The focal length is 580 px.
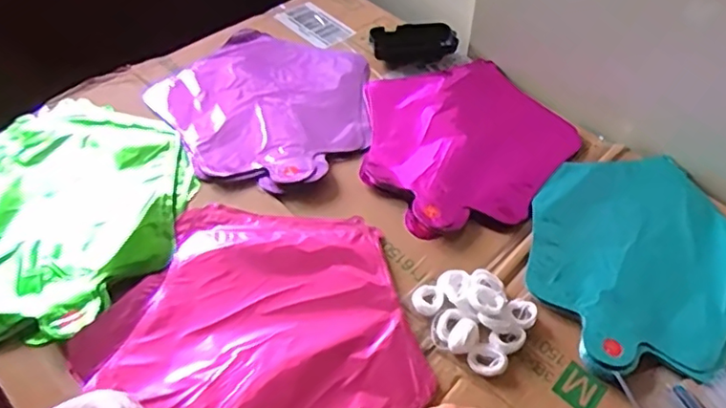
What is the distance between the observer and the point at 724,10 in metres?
0.572

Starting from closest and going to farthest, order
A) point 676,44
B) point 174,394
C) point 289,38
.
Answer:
1. point 174,394
2. point 676,44
3. point 289,38

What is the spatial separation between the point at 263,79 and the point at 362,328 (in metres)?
0.344

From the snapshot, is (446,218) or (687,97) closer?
(446,218)

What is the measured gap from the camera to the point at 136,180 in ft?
1.932

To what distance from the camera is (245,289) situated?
0.517 meters

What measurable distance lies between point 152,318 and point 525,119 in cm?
43.6

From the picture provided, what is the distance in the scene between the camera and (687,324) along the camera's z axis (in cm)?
48.5

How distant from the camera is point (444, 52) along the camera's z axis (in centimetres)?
73.8

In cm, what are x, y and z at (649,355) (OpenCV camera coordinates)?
(23.3, 12.3, 46.8)

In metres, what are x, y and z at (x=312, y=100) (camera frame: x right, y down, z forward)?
(-0.057, -0.120, 0.673)

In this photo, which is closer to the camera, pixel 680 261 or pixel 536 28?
pixel 680 261

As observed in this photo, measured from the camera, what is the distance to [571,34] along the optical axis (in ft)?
1.961

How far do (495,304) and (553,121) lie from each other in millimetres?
284

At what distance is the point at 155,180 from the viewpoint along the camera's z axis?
0.588 metres

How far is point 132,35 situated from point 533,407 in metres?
0.959

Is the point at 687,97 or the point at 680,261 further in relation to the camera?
the point at 687,97

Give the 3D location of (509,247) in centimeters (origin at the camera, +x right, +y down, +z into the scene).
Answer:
(14.0, 4.1, 54.7)

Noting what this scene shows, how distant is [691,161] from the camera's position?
62.7 centimetres

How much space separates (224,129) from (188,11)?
57.6 centimetres

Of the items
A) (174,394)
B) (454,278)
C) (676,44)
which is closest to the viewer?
(174,394)

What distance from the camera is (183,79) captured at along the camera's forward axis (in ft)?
2.259

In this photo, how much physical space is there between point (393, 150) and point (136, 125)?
0.900 feet
